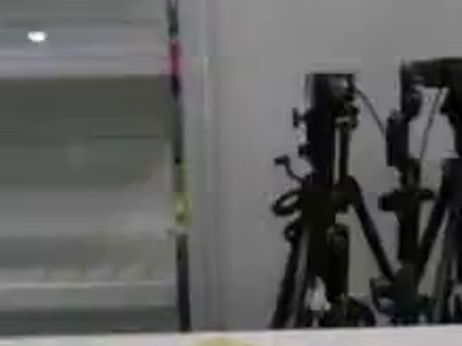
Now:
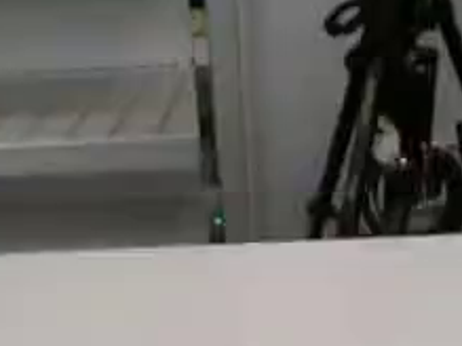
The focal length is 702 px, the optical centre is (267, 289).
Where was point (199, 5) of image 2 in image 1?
[180, 190]
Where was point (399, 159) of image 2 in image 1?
[325, 306]
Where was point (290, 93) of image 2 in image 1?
[246, 259]
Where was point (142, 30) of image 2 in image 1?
[131, 208]
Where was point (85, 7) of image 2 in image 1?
[88, 190]
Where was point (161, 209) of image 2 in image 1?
out of view
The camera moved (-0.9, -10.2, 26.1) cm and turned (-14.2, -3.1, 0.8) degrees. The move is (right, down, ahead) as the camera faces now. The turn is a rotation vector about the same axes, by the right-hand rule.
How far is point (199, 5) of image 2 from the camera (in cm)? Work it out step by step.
In image 1: (180, 190)
Lens distortion: small
With the camera's turn undone = (180, 190) rotated by (14.2, 3.1, -0.8) degrees = (211, 4)
Shift in x = 211 - 199 = 12 px
Pixels from centre = 211 - 267 = -56 px
Depth = (focal length * move right - pixels from centre * move ahead) / shift = (702 * (-0.9) - (-56) * 26.1) / 12 = (-631.8 - (-1461.6)) / 12 = 829.8 / 12 = 69.1 cm
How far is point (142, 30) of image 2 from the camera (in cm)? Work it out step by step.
In image 1: (131, 208)
Lens distortion: small
With the camera's turn undone = (131, 208) rotated by (14.2, 3.1, -0.8) degrees = (161, 26)
Shift in x = 161 - 142 = 19 px
Pixels from centre = 161 - 267 = -106 px
Depth = (focal length * move right - pixels from centre * move ahead) / shift = (702 * (-0.9) - (-106) * 26.1) / 19 = (-631.8 - (-2766.6)) / 19 = 2134.8 / 19 = 112.4 cm
